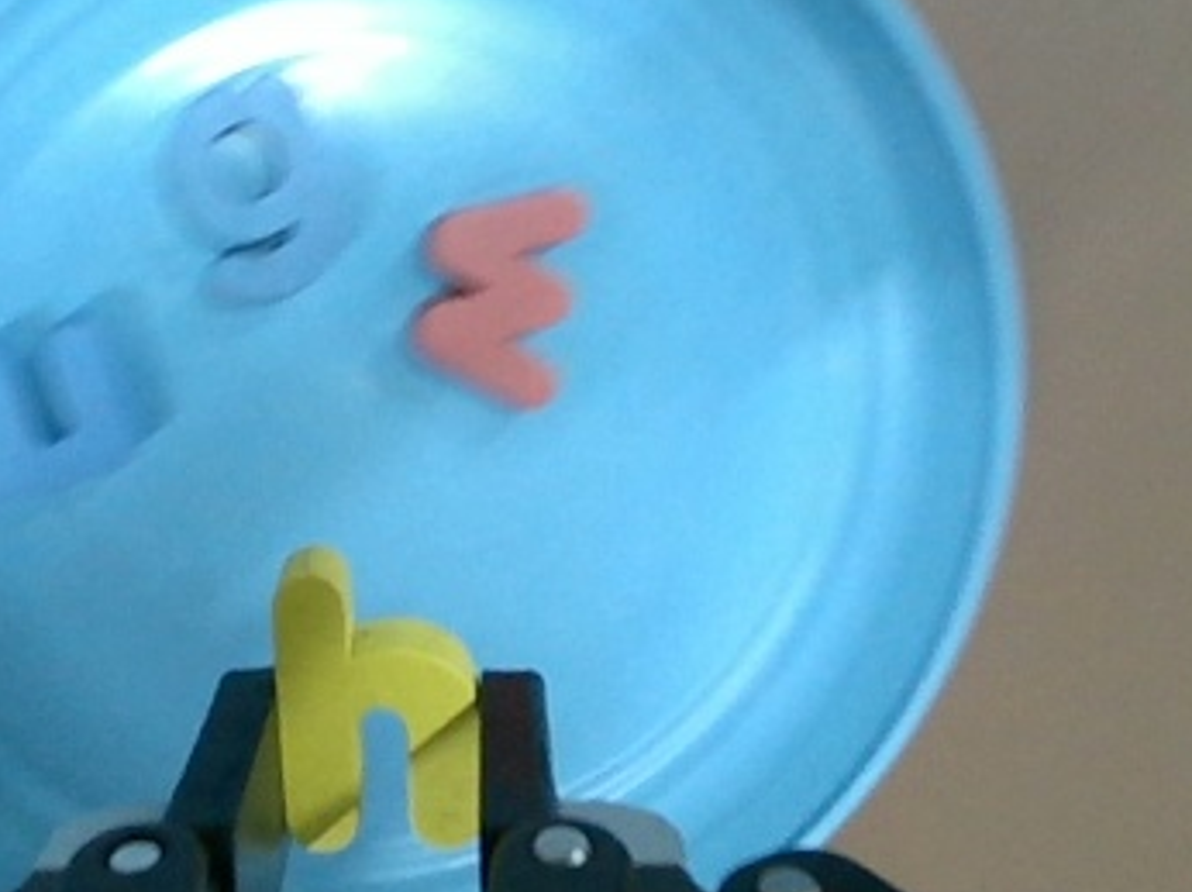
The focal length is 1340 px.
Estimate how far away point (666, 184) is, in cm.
21.9
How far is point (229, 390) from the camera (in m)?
0.210
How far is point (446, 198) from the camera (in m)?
0.213
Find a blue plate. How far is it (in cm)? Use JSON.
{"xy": [67, 280], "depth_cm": 20.3}
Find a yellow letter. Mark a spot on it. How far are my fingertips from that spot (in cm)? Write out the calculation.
Where the fingertips would meet: pixel (381, 738), depth ≈ 16.4 cm
Yellow letter: pixel (342, 669), depth ≈ 14.3 cm
Ahead = object depth − fingertip depth = 14.3 − 16.4 = -2.1 cm
Right of the fingertips ≈ -0.3 cm
Down from the fingertips ≈ -1.5 cm
Straight-line distance = √(ahead² + right² + down²) = √((-2.1)² + (-0.3)² + (-1.5)²) = 2.6 cm
